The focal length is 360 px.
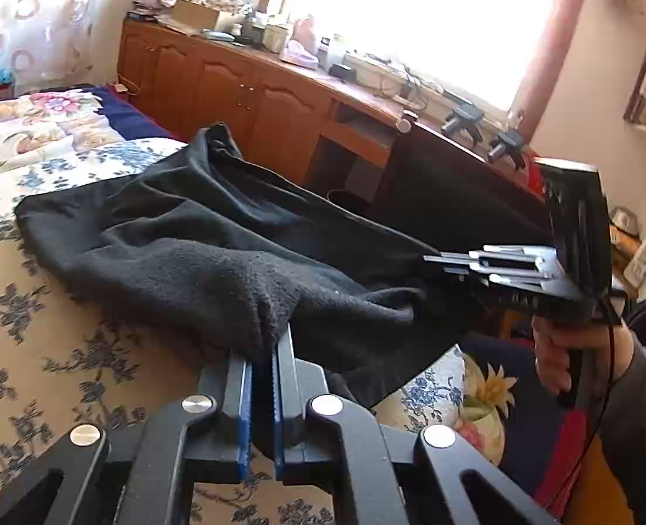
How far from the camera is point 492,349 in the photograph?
25.76 inches

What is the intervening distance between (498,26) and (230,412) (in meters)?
1.787

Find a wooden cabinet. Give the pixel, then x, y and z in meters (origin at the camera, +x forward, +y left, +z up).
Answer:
[225, 85], at (1.472, 0.421, 0.800)

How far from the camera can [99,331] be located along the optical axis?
0.213m

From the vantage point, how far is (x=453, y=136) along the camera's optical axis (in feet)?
4.307

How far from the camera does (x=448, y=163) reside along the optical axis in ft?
2.412

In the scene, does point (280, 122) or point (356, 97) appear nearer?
point (356, 97)

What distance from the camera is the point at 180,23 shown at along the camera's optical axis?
1489mm

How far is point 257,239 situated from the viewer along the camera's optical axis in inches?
9.65

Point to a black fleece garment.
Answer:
(207, 238)

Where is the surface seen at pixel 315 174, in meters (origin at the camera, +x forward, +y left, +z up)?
(1.485, 0.028, 0.362)

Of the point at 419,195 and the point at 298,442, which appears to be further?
the point at 419,195

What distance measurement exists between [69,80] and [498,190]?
218.7cm

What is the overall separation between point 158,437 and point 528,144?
5.390ft

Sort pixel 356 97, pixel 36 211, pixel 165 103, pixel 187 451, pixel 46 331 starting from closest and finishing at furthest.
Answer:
pixel 187 451
pixel 46 331
pixel 36 211
pixel 356 97
pixel 165 103

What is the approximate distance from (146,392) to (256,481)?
0.086 m

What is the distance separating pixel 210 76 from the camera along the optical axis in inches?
58.66

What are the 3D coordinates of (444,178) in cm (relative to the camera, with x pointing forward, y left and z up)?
(75.3, -26.9, 17.7)

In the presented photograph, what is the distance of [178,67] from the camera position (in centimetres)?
156.0
